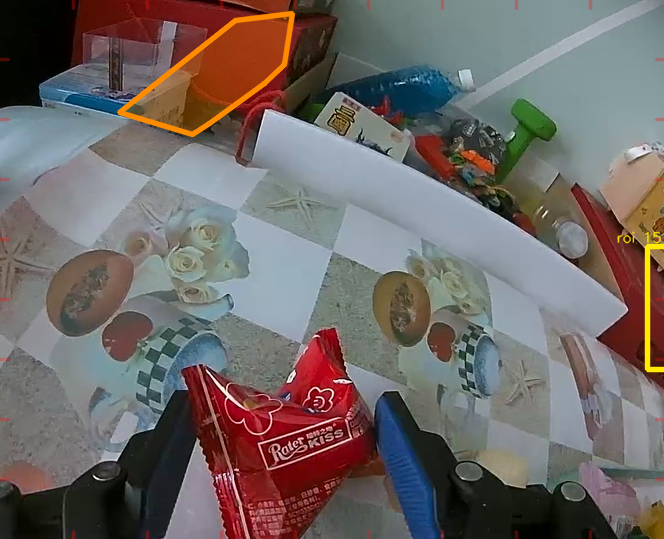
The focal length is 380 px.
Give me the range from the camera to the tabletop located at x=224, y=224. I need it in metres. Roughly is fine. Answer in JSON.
{"estimate_m": 0.22}

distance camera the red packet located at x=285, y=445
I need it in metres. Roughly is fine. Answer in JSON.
{"estimate_m": 0.10}

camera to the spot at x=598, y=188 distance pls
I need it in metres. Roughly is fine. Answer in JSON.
{"estimate_m": 0.54}

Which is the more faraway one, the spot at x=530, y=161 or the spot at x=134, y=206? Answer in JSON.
{"estimate": "spot at x=530, y=161"}

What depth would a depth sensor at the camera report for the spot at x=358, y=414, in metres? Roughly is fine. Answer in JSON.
{"estimate_m": 0.11}

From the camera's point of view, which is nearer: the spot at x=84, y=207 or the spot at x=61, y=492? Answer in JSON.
{"estimate": "spot at x=61, y=492"}

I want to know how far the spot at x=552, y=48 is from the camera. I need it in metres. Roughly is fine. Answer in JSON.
{"estimate_m": 0.42}

